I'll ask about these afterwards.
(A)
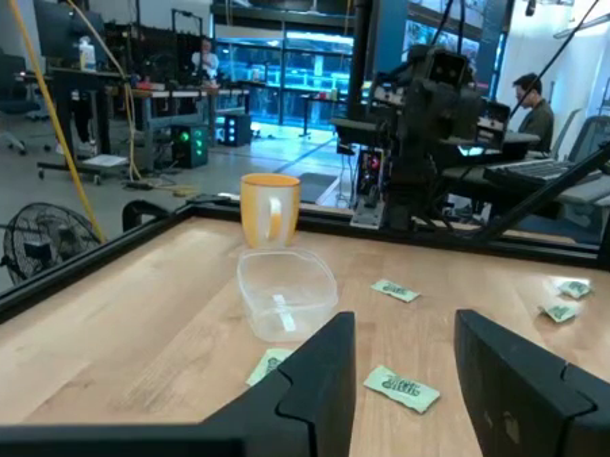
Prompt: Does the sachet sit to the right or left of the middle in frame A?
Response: right

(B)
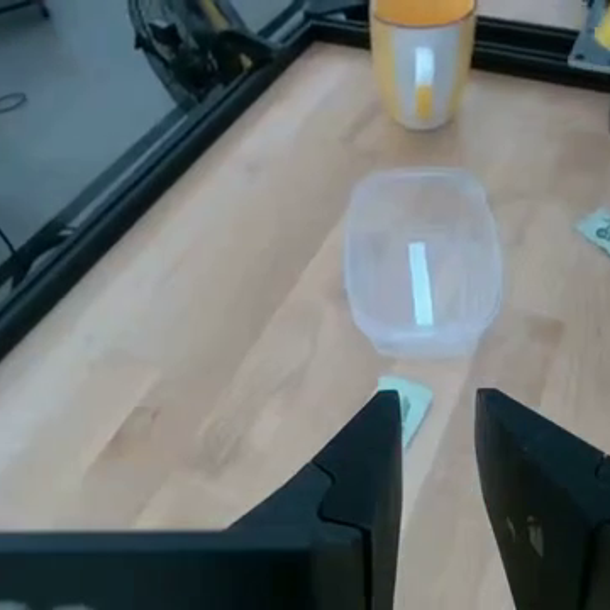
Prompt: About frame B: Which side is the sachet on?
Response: right

